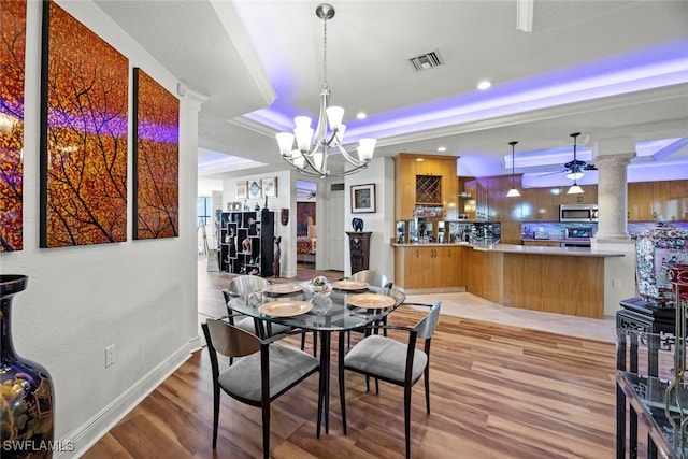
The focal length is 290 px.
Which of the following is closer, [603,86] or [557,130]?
[603,86]

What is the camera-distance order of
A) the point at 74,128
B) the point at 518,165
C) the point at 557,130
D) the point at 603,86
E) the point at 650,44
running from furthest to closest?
the point at 518,165, the point at 557,130, the point at 603,86, the point at 650,44, the point at 74,128

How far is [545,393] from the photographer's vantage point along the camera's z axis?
212 cm

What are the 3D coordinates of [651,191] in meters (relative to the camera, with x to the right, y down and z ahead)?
(7.00, -0.85, 6.48)

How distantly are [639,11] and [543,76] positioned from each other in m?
0.98

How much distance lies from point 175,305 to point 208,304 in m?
2.11

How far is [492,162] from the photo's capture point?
256 inches

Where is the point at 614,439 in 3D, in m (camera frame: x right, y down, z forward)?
(1.59, 1.23, 1.67)

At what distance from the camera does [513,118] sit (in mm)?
3508

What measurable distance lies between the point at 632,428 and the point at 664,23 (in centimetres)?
282

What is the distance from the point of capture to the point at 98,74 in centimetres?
168

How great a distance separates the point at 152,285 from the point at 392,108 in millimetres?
3342

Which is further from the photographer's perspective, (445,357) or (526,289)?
(526,289)

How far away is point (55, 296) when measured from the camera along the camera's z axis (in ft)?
4.77

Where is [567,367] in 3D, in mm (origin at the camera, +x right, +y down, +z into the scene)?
(1974, 1218, 2523)

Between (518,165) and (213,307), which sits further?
(518,165)

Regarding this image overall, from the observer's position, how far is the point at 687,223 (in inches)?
245

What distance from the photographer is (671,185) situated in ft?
20.7

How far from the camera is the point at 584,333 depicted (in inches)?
130

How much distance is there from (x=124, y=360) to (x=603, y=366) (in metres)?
3.85

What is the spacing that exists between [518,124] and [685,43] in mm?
1363

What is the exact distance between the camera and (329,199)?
7.84m

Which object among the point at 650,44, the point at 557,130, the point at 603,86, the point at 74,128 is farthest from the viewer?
the point at 557,130
